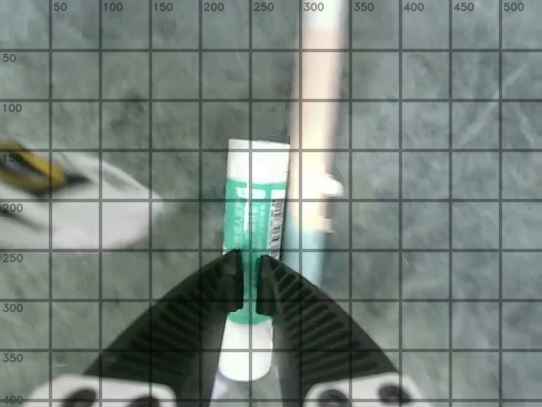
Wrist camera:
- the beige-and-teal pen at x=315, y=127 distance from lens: 0.13 metres
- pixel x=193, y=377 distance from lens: 0.08 metres
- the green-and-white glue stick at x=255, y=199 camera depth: 0.13 metres
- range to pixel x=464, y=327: 0.14 metres
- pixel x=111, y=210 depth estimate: 0.13 metres
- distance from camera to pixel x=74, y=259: 0.14 metres
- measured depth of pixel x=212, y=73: 0.13 metres
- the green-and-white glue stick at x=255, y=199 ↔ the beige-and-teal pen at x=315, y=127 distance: 0.03 metres
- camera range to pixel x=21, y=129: 0.13 metres
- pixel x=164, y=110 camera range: 0.13 metres
